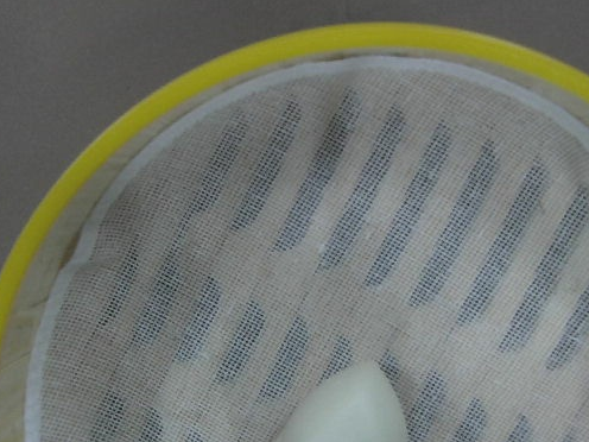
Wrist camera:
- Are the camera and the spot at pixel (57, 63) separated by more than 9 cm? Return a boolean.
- True
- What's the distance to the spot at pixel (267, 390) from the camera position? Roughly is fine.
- 19 cm.
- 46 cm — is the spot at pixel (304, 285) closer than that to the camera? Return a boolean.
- True
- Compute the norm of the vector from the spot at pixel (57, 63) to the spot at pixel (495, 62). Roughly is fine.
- 16 cm.
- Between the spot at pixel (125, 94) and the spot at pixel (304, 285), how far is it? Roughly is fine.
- 10 cm.
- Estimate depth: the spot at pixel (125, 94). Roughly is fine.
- 21 cm.
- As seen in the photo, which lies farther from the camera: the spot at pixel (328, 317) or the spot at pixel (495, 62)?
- The spot at pixel (328, 317).
